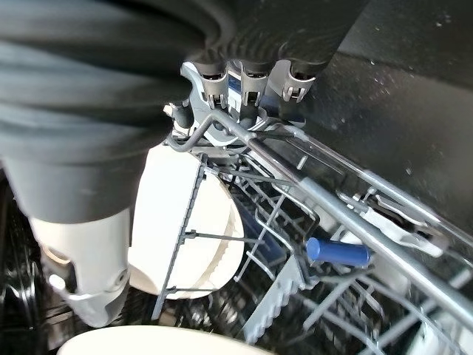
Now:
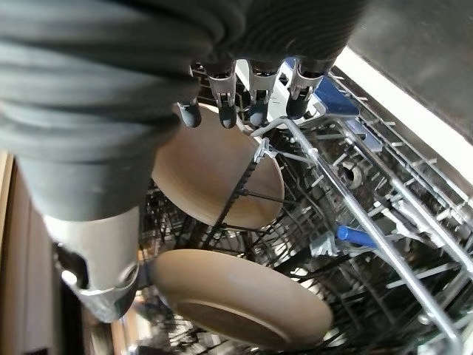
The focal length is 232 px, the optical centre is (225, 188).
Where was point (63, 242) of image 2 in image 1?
on the gripper
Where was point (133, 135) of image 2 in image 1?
on the gripper
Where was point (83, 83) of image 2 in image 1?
on the gripper
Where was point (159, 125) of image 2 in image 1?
on the gripper
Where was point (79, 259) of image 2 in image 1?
on the gripper
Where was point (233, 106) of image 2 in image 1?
moved
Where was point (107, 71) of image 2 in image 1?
on the gripper
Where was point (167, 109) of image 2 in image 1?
on the gripper
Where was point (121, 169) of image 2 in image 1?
on the gripper
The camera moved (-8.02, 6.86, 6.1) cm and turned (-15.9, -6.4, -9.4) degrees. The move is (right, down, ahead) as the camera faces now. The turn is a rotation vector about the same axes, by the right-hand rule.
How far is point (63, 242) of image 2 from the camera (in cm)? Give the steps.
Same point in image 1: it moves with the camera, so can't triangulate
Estimated depth ≈ 9.2 cm
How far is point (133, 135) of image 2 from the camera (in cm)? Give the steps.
Same point in image 1: it moves with the camera, so can't triangulate
Estimated depth ≈ 6.5 cm
